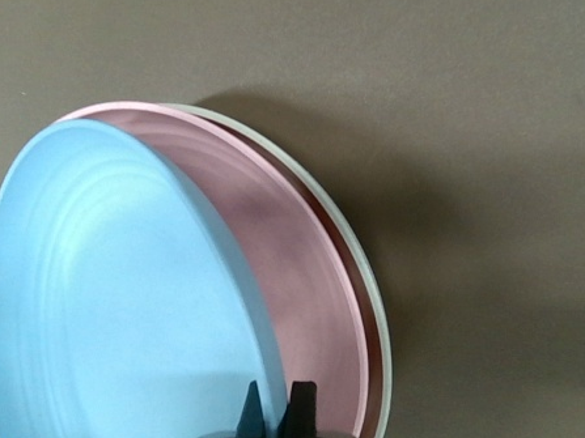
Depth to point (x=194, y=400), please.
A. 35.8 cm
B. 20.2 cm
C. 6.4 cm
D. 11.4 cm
B
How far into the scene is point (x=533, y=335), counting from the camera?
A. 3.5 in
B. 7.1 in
B
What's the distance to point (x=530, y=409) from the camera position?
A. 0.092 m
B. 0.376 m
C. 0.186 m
C
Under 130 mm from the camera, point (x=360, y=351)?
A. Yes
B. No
B
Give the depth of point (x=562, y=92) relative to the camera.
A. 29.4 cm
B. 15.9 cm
B
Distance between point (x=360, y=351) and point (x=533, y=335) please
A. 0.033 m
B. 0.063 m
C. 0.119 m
B
